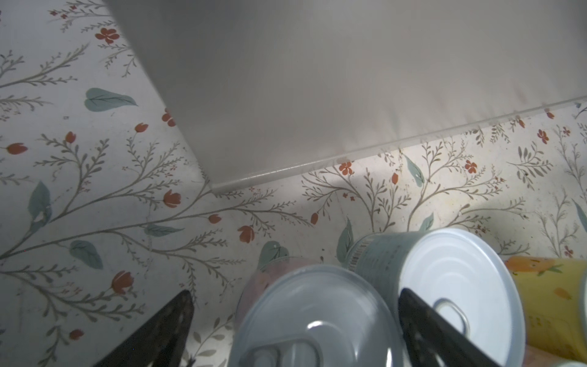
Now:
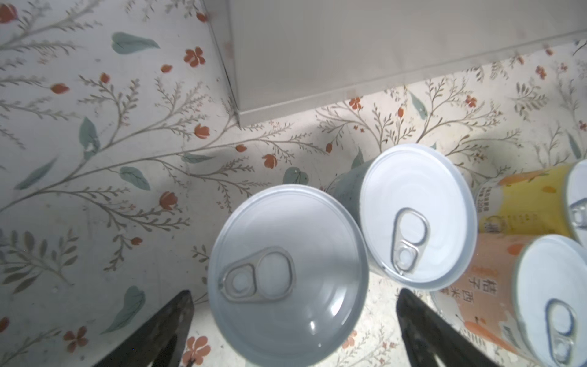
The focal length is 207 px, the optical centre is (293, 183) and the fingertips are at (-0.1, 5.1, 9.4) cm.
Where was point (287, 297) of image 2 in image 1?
out of view
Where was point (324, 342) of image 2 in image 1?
out of view
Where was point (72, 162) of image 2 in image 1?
[15, 235]
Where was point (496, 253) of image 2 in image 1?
out of view
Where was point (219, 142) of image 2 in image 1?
[190, 212]
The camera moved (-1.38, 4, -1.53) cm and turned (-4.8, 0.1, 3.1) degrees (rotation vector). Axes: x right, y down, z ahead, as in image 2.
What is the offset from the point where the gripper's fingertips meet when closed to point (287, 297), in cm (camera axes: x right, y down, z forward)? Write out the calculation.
Same point in image 1: out of view, so can't triangulate
Depth by eye ≈ 9.3 cm
Right of the camera ≈ -0.3 cm
Down from the camera ≈ 4.8 cm
From the fingertips = (right, down, depth) - fingertips = (-0.3, 4.8, 9.3) - (-0.1, 5.1, 9.4) = (-0.2, -0.3, -0.1) cm
Between the fingers? yes
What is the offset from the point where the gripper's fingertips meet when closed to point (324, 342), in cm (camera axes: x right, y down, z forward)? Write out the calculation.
Same point in image 1: out of view, so can't triangulate
Depth by eye ≈ 9.3 cm
Right of the camera ≈ 1.4 cm
Down from the camera ≈ 6.7 cm
From the fingertips = (right, down, depth) - fingertips = (1.4, 6.7, 9.3) - (-0.1, 5.1, 9.4) = (1.5, 1.6, -0.1) cm
Between the fingers? maybe
